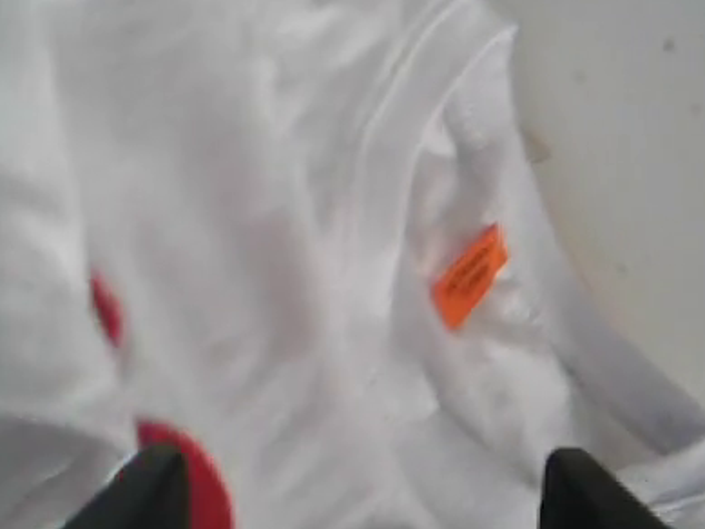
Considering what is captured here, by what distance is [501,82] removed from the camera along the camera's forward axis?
0.30 m

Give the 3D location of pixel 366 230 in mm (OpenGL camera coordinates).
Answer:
(4, 9, -244)

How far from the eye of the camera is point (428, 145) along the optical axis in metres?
0.28

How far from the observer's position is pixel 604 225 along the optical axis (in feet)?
1.08

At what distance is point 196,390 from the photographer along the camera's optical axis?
197 millimetres

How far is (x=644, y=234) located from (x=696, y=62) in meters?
0.07

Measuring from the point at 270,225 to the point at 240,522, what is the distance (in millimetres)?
71

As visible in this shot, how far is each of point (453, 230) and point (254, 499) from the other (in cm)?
11.4

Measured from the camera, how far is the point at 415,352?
246mm

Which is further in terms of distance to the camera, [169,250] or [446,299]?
[446,299]

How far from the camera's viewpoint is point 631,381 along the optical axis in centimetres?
31.2

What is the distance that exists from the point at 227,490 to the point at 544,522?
0.312 ft

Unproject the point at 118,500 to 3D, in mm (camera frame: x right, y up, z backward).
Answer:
(-25, -25, -97)

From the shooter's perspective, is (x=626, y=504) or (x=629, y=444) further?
(x=629, y=444)

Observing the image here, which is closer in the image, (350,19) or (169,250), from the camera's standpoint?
(169,250)

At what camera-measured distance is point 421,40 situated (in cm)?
27.0

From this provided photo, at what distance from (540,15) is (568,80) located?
0.080ft

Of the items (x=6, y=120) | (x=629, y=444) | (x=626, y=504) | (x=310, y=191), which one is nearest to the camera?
(x=626, y=504)

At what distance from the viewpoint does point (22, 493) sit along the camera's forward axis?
6.53 inches

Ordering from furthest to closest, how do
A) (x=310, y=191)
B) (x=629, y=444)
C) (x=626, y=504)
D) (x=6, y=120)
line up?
(x=629, y=444) → (x=310, y=191) → (x=6, y=120) → (x=626, y=504)

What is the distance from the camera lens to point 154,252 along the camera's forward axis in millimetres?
200

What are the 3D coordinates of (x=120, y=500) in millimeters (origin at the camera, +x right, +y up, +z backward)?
(-25, -25, -97)
